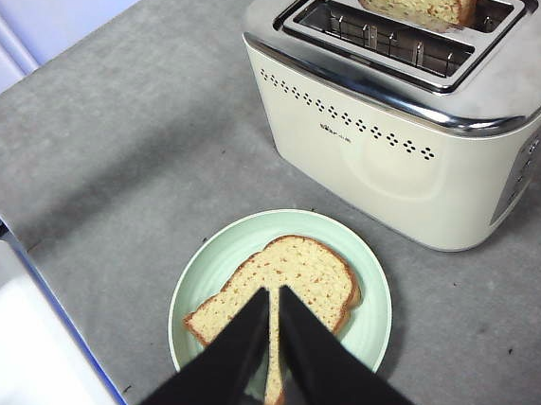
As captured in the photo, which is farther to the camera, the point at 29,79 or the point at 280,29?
the point at 29,79

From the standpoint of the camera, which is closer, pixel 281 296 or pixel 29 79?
pixel 281 296

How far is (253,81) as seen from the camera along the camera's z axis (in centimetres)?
59.8

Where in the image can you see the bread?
(293, 283)

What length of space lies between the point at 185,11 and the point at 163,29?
54mm

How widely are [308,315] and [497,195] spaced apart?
0.275 m

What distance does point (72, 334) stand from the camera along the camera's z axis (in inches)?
21.36

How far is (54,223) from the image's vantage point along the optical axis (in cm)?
52.6

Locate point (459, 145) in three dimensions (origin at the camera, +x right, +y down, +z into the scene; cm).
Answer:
(11.9, -3.6, 27.0)

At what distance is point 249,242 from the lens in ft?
1.448

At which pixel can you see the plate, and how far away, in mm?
(363, 325), 378 mm

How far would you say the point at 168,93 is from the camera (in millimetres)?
622

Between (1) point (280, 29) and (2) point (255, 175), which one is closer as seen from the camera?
(1) point (280, 29)

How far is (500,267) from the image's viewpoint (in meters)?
0.386

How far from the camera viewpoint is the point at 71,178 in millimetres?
564

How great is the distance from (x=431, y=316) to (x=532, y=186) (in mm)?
174

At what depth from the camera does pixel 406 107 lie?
0.277 m

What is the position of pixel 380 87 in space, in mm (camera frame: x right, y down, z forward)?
(74, -78, 288)

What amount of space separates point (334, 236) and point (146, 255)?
0.209 metres
